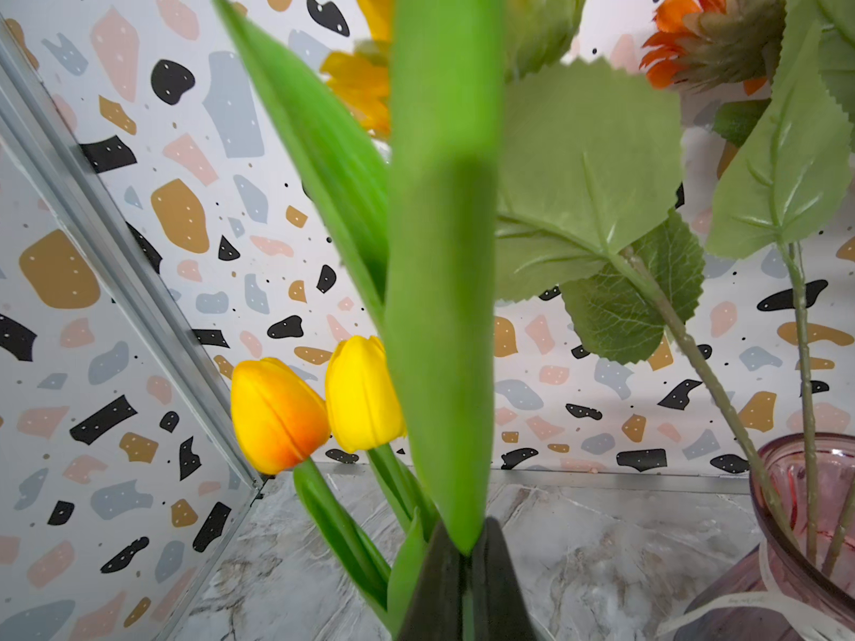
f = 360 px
1. What left-right and up-down translation of the end effector aligns it with the yellow tulip at (279,412), leaving depth alone?
left 7.1 cm, up 0.2 cm
2. fingertips to the yellow tulip at (279,412), forward component along the gripper's pointing direction only?
4.6 cm
